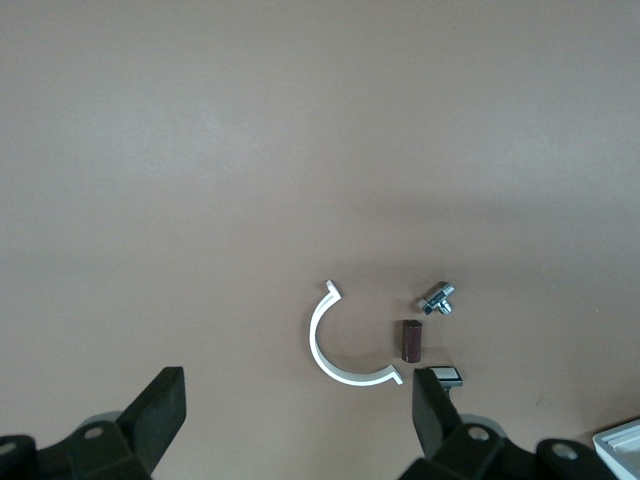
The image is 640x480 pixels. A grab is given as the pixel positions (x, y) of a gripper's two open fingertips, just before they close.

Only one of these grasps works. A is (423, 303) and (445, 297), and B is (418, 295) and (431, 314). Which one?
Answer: B

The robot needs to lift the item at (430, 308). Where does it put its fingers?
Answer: [[428, 286], [448, 315]]

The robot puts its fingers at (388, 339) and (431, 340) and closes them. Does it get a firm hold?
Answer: Yes

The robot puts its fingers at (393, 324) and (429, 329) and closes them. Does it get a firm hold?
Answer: Yes

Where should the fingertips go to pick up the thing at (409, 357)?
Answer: [[395, 340], [424, 340]]

